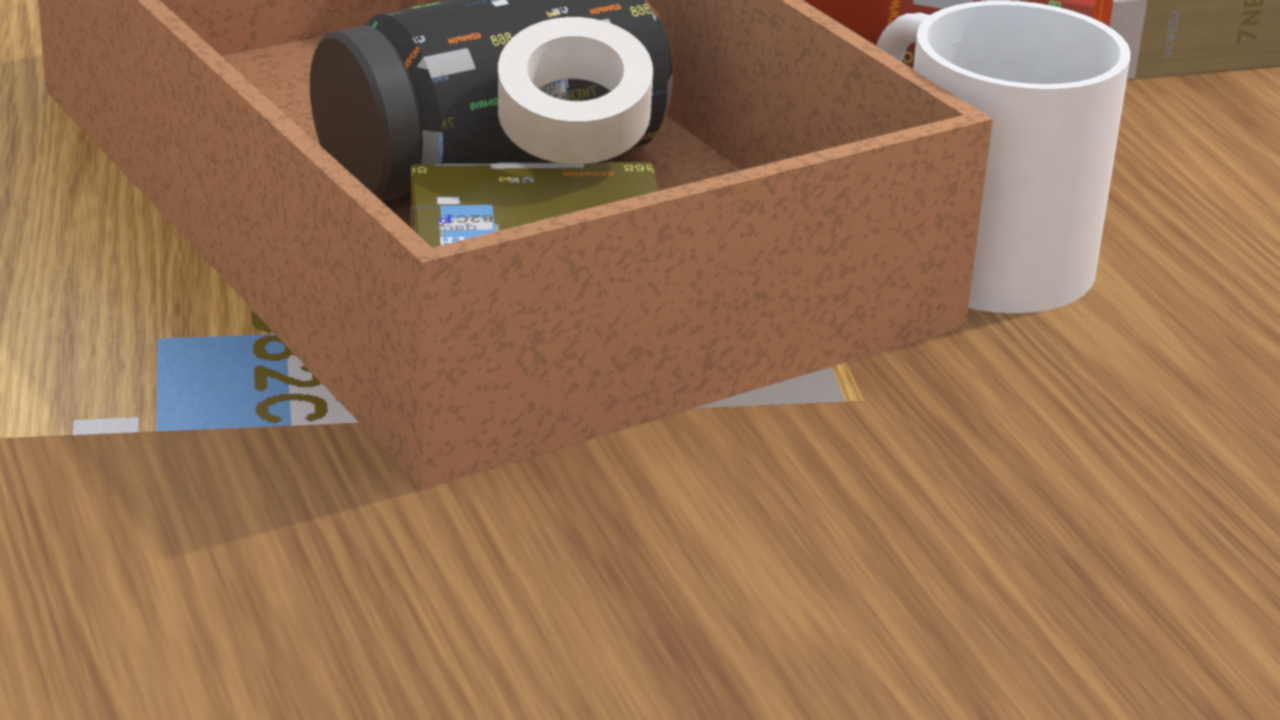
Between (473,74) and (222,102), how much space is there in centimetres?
9.3

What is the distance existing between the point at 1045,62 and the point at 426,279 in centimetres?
26.6

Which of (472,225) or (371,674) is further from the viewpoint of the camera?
(472,225)

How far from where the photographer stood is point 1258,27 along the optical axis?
1003 millimetres

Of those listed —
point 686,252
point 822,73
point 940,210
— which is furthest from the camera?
point 822,73

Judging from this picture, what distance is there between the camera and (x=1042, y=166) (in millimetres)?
808

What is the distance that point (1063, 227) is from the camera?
823 mm

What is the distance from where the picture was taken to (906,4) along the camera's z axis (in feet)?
2.907

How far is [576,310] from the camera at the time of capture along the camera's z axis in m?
0.731

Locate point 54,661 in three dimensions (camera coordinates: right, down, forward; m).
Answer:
(-0.152, 0.078, 0.657)

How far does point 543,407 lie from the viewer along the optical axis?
2.435ft

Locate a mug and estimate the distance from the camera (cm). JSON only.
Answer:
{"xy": [1030, 138], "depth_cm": 80.2}

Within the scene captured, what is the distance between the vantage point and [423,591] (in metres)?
0.690

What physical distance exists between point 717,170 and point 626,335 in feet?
0.575

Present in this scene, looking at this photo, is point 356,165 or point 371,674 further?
point 356,165

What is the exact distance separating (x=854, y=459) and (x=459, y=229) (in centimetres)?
14.8

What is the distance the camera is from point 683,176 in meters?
0.902

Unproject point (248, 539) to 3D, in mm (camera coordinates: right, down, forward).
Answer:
(-109, 50, 707)
